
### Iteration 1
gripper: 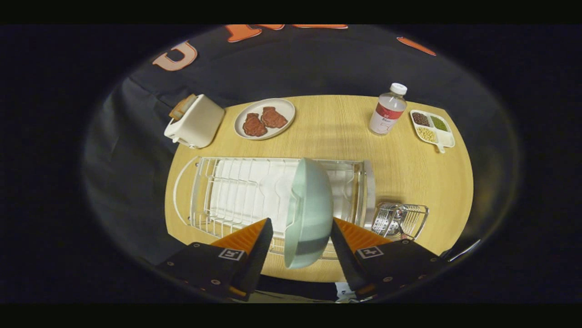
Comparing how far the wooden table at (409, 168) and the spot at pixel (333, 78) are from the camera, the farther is the spot at pixel (333, 78).

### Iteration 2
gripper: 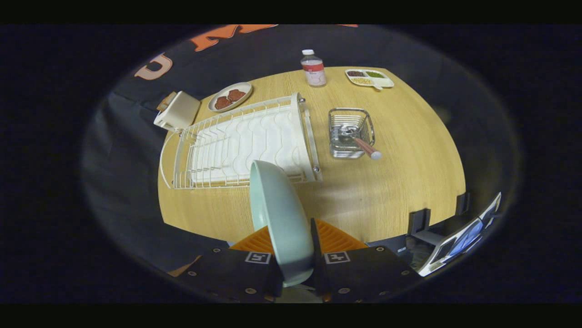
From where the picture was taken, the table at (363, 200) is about 11.5 inches away.
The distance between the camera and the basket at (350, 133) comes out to 12.4 inches.
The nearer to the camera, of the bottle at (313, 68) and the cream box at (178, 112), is the bottle.
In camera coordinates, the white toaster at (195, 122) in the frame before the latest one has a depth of 15.8 inches.
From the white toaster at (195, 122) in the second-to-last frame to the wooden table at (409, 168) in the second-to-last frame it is 25.9 inches.
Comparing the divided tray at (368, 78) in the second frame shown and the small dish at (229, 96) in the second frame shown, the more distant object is the small dish.
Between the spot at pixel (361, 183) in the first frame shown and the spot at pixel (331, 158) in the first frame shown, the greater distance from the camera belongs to the spot at pixel (331, 158) in the first frame shown.
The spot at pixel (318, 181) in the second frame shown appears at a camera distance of 12.9 inches.
